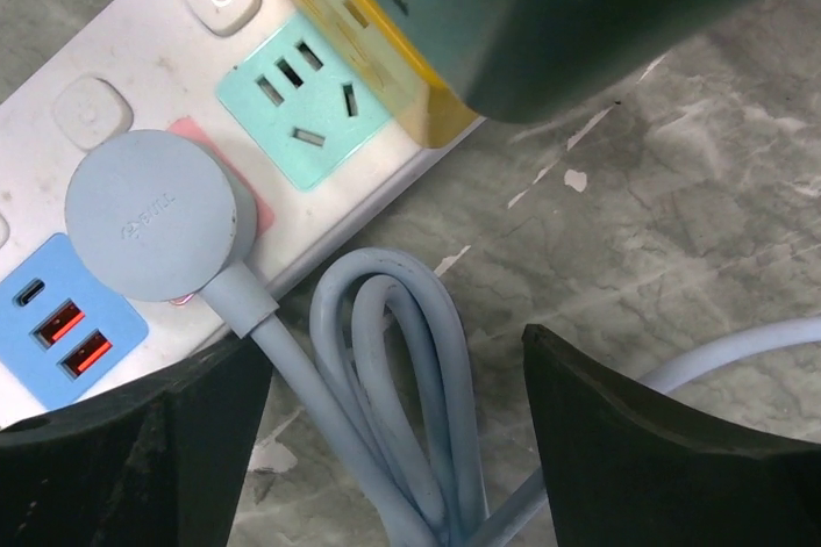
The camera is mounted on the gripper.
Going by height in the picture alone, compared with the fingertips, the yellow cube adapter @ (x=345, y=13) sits higher.
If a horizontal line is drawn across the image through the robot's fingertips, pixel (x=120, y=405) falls below it.
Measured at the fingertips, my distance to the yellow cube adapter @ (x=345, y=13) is 0.09m.
